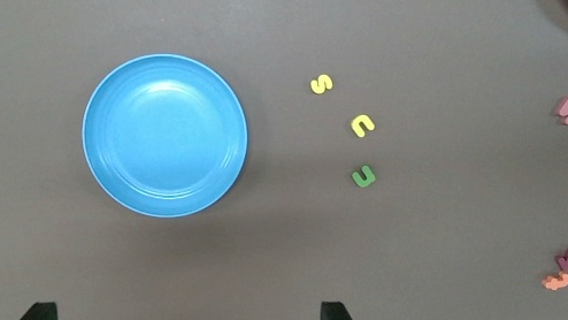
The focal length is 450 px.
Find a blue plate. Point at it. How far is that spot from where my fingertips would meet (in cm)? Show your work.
Where the fingertips would meet: pixel (190, 311), depth ≈ 16.4 cm
Blue plate: pixel (164, 132), depth ≈ 55.2 cm
Ahead = object depth - fingertip depth = 55.2 - 16.4 = 38.8 cm
Right of the fingertips ≈ -5.6 cm
Down from the fingertips ≈ -7.5 cm
Straight-line distance = sqrt(ahead^2 + right^2 + down^2) = sqrt(38.8^2 + (-5.6)^2 + (-7.5)^2) = 39.9 cm
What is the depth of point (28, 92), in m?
0.552
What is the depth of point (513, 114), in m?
0.542
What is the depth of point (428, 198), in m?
0.561
